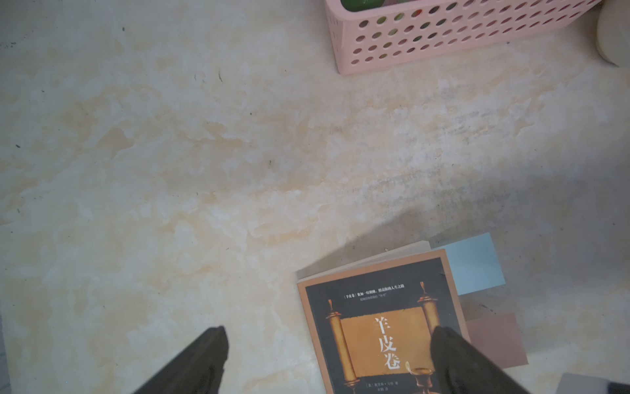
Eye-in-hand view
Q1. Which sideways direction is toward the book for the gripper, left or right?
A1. right

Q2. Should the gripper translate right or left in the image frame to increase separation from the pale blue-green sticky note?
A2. left

